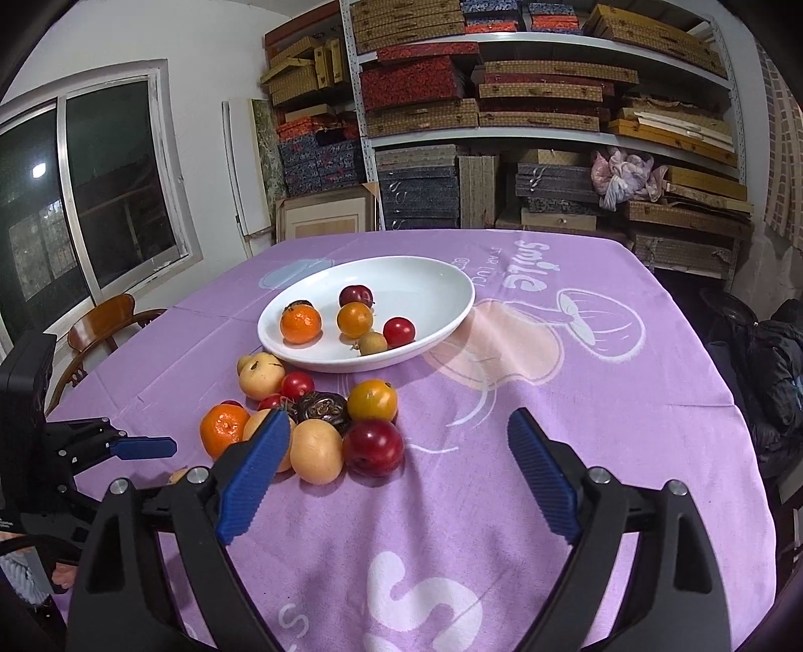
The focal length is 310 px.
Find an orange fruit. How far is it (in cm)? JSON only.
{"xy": [224, 422], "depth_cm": 20.0}
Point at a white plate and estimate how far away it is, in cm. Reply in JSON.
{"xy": [425, 291], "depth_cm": 40.9}
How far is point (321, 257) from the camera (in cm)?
65.5
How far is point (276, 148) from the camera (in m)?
1.522
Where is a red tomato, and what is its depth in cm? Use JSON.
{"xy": [400, 331], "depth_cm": 29.2}
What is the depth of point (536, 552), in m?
0.130
